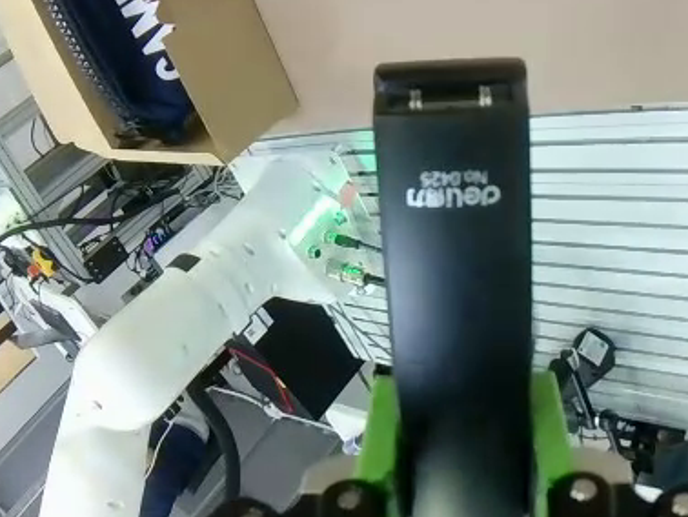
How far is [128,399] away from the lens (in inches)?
24.75

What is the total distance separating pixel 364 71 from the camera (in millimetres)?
442

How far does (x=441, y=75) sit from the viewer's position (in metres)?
0.12

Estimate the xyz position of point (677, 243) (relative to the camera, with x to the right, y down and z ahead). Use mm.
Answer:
(301, -14, 536)

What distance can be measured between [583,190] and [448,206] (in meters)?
0.50

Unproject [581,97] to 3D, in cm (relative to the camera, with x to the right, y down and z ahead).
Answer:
(13.3, -9.2, 34.4)

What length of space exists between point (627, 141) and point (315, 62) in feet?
0.86

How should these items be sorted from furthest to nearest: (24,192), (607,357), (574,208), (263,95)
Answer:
(24,192)
(607,357)
(574,208)
(263,95)

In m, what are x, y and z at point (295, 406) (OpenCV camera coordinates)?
(-0.185, 0.545, 2.366)

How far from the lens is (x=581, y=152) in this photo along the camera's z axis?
1.779ft

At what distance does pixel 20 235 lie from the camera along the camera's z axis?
6.989ft

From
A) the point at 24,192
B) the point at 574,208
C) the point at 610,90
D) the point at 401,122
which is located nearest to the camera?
the point at 401,122

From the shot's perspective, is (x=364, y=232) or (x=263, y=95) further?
(x=364, y=232)

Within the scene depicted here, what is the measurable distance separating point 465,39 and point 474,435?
0.967 feet

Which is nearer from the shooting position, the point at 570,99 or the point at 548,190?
the point at 570,99

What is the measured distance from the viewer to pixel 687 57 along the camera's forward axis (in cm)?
28.6

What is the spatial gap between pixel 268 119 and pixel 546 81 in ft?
0.74

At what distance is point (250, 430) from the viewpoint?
3760mm

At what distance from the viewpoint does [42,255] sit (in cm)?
223.1

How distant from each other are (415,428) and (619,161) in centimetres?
46.1

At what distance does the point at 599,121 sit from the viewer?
508mm

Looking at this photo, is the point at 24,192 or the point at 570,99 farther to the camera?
the point at 24,192

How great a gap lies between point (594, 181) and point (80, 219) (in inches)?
76.89
